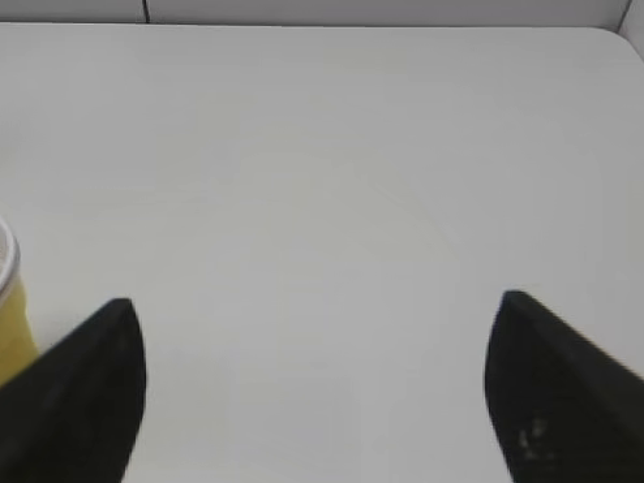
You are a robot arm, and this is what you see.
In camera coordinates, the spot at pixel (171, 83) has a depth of 436 mm.
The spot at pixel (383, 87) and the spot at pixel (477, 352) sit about 212 mm from each other.
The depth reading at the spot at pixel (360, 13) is 490 mm.
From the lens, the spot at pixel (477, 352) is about 299 mm away.
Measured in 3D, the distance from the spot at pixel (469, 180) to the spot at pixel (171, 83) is 212 mm.
